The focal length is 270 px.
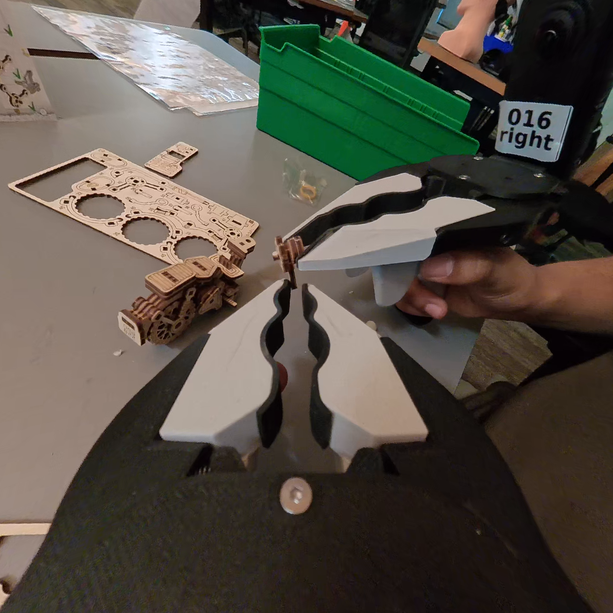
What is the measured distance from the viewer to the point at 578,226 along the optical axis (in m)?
1.506

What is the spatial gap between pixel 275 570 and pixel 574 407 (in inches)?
10.17

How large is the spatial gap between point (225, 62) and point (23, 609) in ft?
2.279

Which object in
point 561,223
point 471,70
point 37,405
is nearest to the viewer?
point 37,405

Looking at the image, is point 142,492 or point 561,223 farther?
point 561,223

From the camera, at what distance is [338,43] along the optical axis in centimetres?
44.6

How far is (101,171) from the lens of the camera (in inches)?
9.38

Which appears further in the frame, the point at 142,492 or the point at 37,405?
the point at 37,405

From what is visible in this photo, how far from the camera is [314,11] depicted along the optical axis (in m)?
2.145

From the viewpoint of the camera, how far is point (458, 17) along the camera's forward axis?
4.324 metres

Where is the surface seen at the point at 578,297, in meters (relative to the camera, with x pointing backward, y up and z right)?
(-0.227, 0.007, 0.218)

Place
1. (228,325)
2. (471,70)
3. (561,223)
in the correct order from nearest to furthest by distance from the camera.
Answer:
(228,325), (471,70), (561,223)

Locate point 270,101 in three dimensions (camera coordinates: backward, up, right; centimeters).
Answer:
(-35.9, 26.6, -4.9)

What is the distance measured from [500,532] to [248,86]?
2.020 ft

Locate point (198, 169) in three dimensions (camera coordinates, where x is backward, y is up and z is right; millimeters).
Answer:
(-291, 145, -117)

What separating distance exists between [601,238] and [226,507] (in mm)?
2214

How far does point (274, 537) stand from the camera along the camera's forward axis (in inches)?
1.76

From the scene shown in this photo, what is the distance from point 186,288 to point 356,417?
0.399 ft

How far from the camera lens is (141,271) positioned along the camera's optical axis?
0.196 m

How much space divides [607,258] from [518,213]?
0.202 meters

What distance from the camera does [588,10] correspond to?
0.392 ft

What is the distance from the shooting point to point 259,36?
3.569 metres

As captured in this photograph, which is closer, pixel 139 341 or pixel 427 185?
pixel 139 341
